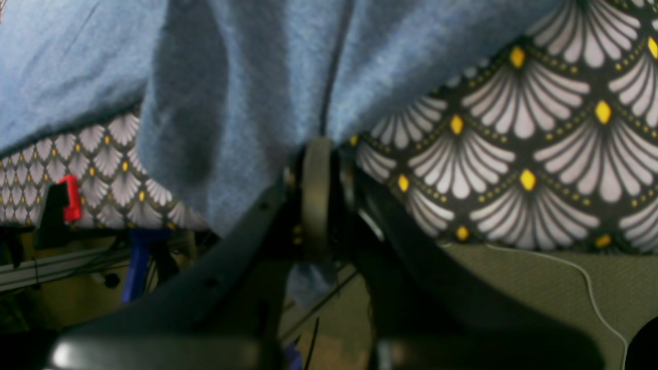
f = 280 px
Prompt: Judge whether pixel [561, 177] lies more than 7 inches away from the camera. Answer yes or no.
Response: No.

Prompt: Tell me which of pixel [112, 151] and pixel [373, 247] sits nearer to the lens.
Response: pixel [373, 247]

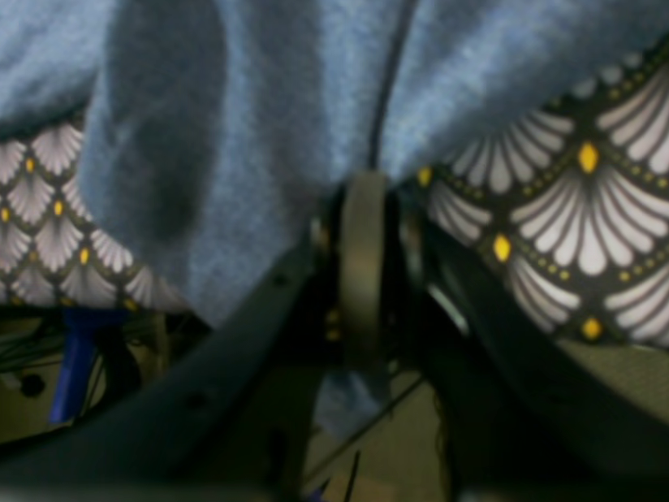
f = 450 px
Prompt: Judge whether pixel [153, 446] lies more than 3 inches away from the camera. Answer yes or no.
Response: No.

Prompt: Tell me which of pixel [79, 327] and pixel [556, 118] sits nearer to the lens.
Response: pixel [556, 118]

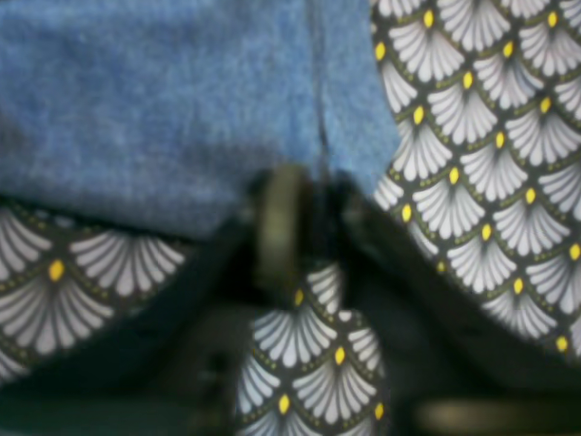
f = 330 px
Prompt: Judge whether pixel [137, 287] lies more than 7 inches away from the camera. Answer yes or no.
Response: No.

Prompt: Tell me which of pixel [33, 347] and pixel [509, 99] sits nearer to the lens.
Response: pixel [33, 347]

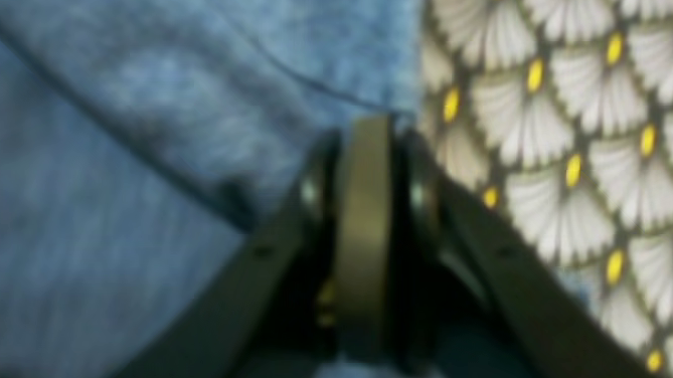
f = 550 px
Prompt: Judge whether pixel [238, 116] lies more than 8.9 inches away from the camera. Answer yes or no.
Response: No.

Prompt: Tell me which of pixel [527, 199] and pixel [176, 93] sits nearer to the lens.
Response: pixel [176, 93]

